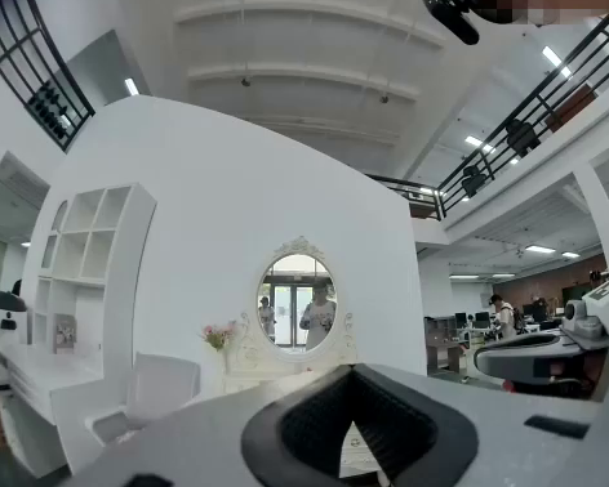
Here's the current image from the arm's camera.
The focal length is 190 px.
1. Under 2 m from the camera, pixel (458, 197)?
nope
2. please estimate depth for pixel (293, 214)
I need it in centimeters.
128.9 cm
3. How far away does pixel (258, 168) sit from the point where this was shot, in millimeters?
1444 mm
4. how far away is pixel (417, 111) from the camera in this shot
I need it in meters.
3.913 m
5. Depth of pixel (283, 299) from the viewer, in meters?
1.125 m
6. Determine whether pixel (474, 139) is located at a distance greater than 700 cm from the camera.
nope
